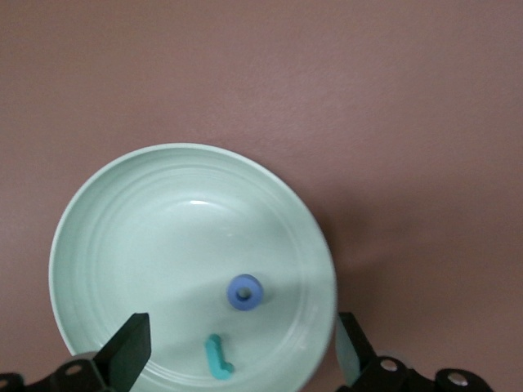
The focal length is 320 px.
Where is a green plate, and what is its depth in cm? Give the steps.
Location: (91, 212)
Edge pixels: (49, 267), (333, 267)
Apparent size = 333 - 49 = 284 px
Real size ≈ 19.3 cm
Distance = focal length · real size / apparent size = 320 · 19.3 / 284 = 21.7 cm
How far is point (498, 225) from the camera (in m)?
0.208
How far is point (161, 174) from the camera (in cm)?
21.9
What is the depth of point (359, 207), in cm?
21.7
